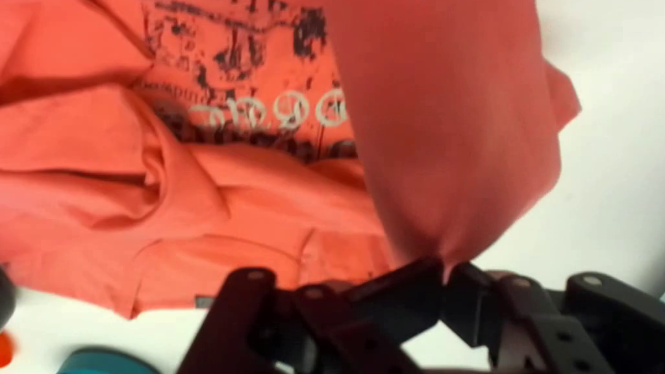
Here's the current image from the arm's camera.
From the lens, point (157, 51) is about 27.5 centimetres away.
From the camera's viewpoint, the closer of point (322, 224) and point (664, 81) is point (664, 81).
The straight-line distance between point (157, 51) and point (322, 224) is 15.2 centimetres.
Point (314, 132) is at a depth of 30.4 centimetres.
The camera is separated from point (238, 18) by 25.1 centimetres.
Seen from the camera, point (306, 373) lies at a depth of 10.5 centimetres.
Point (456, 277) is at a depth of 13.5 centimetres.
